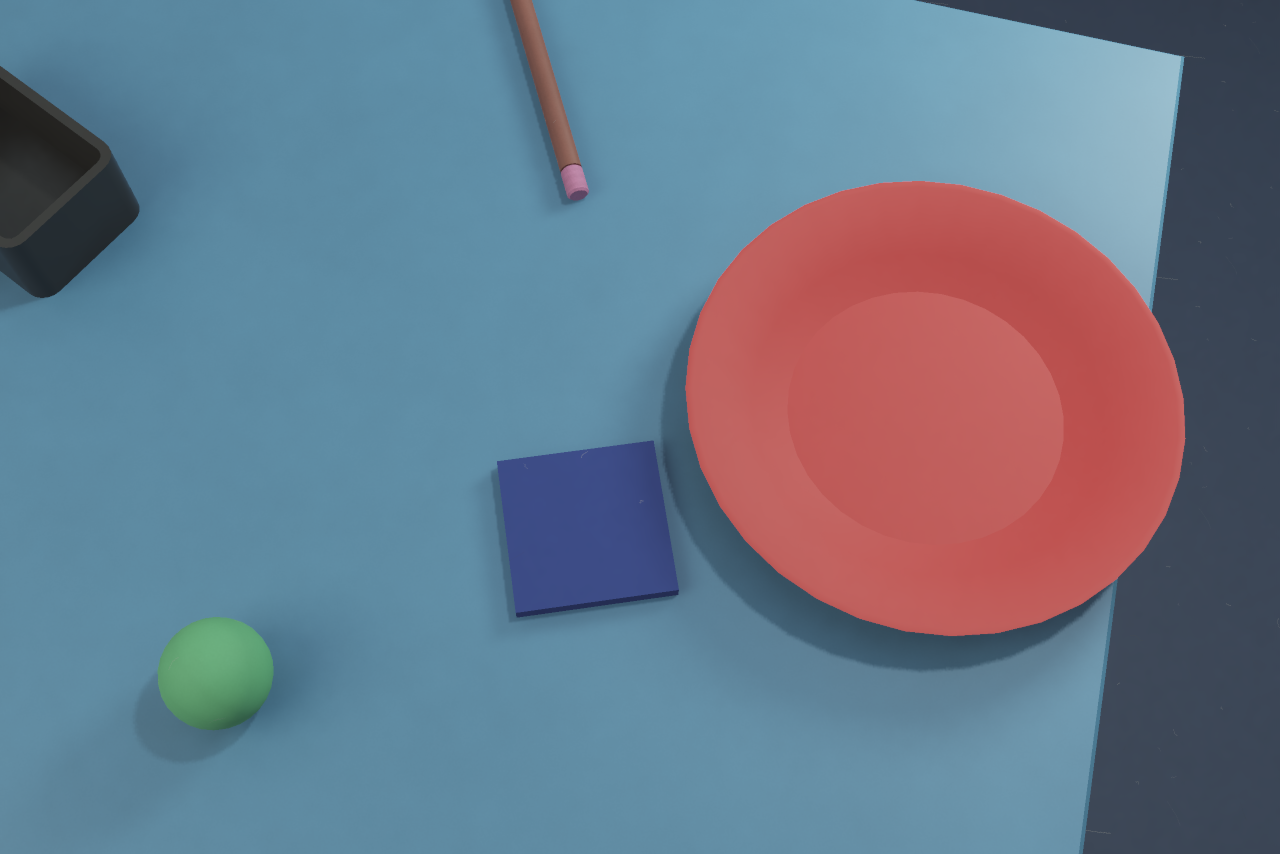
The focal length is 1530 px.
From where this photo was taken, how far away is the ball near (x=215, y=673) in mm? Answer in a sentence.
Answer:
It's 564 mm away.
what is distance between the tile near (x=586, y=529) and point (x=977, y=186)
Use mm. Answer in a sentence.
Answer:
It's about 247 mm.
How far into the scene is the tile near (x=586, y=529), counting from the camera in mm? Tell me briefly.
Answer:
626 mm from the camera.
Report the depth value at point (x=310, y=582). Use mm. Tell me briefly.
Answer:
Around 622 mm.
